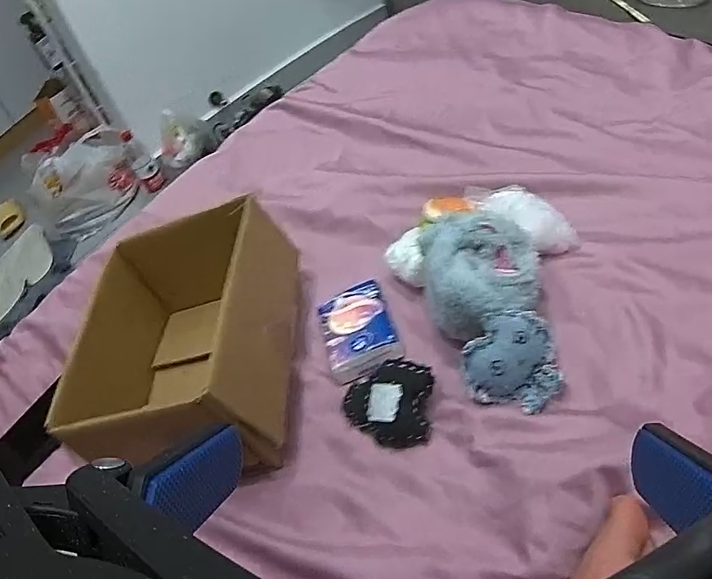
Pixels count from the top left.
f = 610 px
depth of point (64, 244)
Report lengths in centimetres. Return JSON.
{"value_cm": 160.8}

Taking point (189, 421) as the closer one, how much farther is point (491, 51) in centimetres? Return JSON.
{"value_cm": 31.6}

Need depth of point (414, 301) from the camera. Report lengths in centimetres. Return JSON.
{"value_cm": 46.1}

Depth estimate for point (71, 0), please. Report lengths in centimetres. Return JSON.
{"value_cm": 127.7}

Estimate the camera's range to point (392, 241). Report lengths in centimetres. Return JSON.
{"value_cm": 51.5}

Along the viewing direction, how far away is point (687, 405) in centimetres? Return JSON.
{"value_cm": 32.6}

